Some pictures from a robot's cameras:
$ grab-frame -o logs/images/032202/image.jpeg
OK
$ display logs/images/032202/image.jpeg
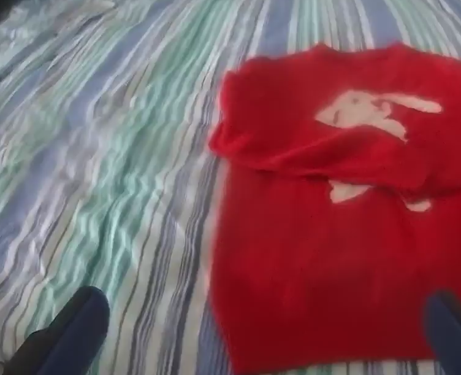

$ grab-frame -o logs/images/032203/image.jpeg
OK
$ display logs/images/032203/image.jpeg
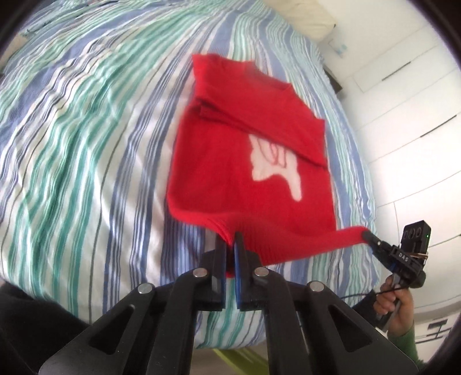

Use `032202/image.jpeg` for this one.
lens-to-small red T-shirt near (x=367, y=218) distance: 14 inches.
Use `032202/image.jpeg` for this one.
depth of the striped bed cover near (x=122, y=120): 21 inches.
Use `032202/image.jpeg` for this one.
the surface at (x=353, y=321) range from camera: 11 inches.
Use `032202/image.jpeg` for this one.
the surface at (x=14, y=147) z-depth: 21 inches.
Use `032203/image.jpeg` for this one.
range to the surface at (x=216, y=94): 11 inches.
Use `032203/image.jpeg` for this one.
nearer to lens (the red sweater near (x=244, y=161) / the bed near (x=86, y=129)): The bed.
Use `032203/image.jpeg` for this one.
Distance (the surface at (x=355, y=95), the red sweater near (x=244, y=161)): 76 inches.
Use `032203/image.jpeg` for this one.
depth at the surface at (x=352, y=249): 15 inches.
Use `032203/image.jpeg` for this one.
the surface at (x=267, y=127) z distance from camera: 12 inches.
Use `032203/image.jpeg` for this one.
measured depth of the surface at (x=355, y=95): 52 inches.
